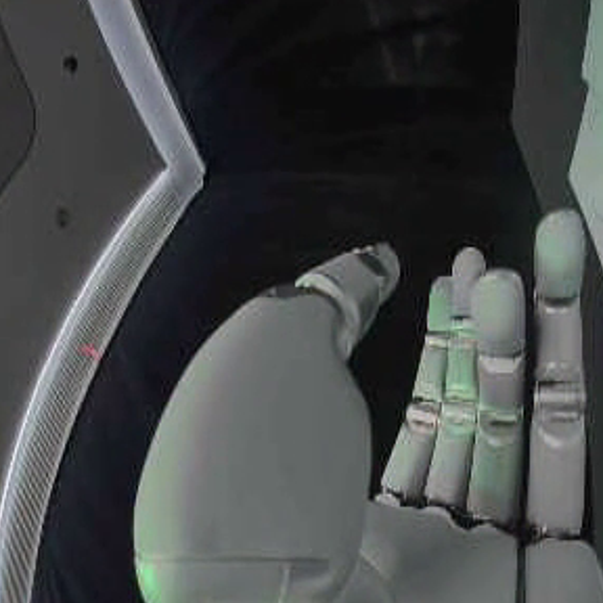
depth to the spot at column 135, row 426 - 0.823 metres
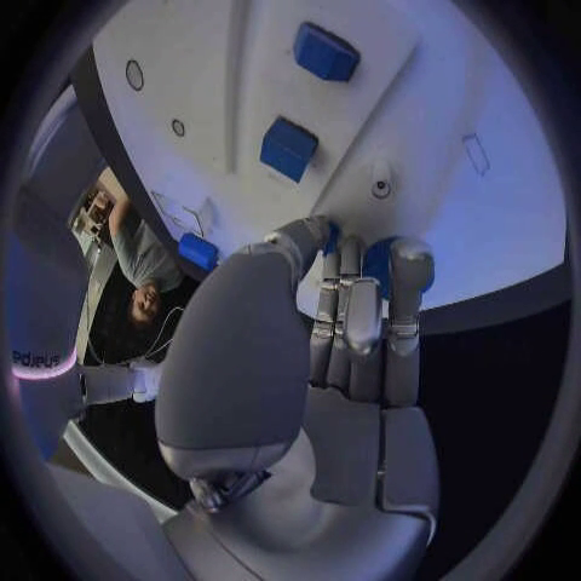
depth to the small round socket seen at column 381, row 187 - 0.066 metres
